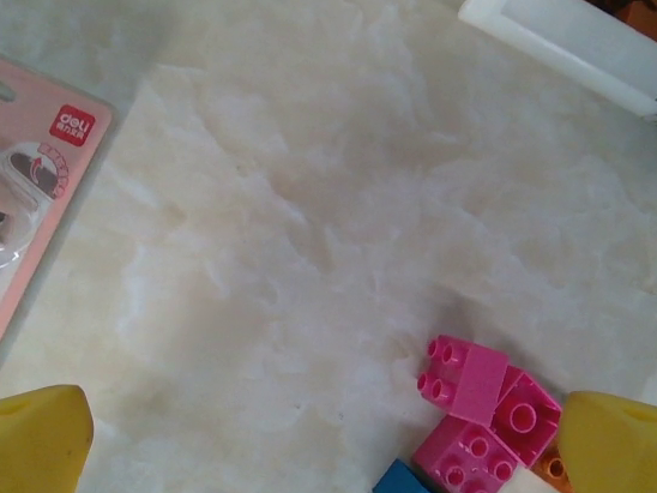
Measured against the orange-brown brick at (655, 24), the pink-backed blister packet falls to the left in the image.
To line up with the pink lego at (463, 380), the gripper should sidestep right.
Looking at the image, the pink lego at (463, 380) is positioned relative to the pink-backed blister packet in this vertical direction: down.
